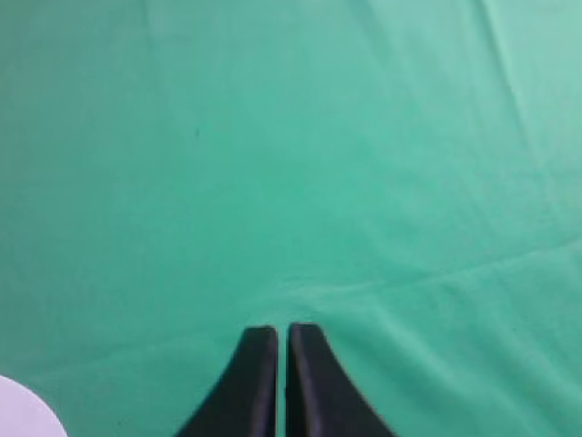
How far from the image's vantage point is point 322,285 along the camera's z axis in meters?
0.285

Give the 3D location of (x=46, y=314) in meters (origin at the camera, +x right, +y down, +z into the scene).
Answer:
(-0.101, 0.040, 0.259)

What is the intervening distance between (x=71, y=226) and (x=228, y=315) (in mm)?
77

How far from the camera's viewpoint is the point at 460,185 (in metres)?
0.310

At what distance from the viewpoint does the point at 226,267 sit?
10.88 inches

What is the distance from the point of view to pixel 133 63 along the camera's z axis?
11.28 inches

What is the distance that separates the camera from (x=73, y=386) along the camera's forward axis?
0.258 metres

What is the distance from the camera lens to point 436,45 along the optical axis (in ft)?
1.076

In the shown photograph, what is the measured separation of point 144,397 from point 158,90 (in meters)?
0.135

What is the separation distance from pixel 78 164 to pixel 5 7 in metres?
0.080

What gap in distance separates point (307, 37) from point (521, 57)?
11.7 cm

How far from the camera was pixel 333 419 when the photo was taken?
84 millimetres

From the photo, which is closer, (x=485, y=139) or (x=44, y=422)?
(x=44, y=422)

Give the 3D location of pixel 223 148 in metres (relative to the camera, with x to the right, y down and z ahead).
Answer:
(-0.031, -0.032, 0.286)

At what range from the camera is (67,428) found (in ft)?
0.837

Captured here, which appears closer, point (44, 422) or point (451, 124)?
point (44, 422)

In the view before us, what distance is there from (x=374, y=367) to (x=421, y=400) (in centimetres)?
2.7

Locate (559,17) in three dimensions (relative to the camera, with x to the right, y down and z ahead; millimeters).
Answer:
(147, -111, 350)

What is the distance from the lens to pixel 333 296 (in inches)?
11.27

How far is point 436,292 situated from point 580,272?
0.079m
